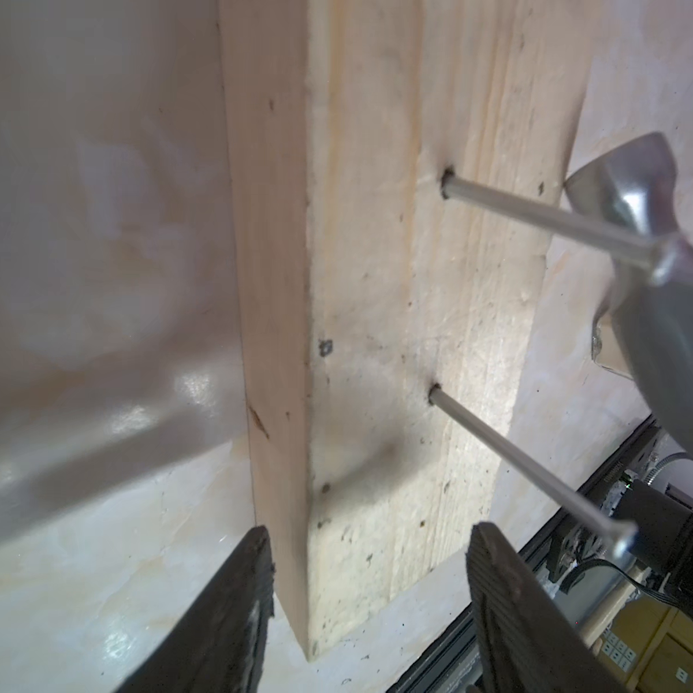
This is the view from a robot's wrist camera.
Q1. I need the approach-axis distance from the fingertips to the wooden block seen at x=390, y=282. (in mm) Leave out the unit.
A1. 13

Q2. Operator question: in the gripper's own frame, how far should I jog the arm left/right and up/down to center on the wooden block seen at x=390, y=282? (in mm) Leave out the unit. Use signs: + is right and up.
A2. [5, 61]

